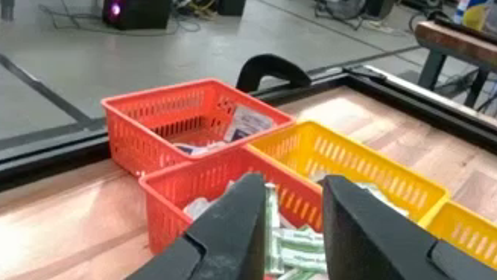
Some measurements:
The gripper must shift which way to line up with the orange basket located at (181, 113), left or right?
That's left.

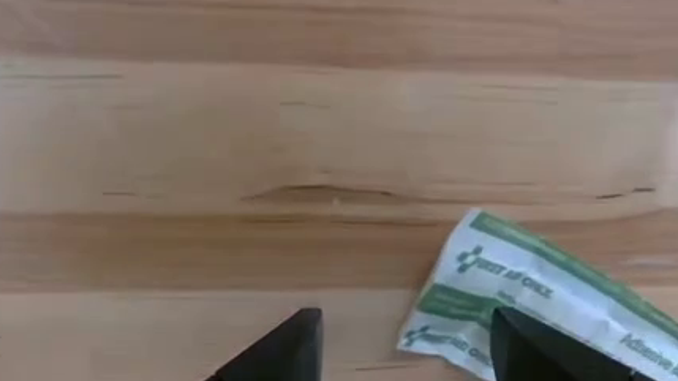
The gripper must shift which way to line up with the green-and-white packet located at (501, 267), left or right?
That's right.

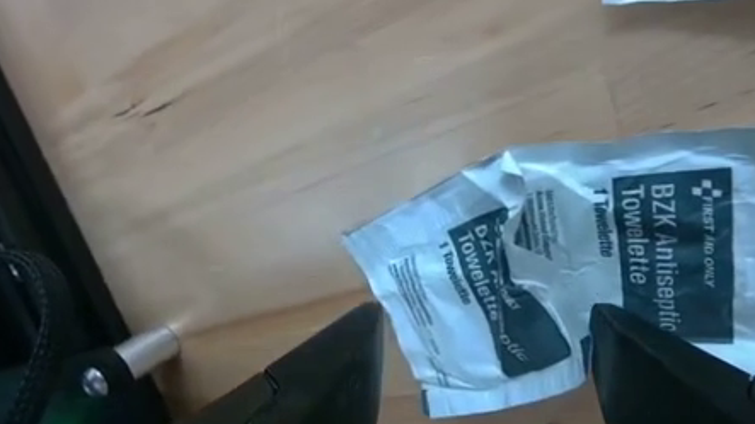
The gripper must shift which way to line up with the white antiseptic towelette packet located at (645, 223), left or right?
That's right.

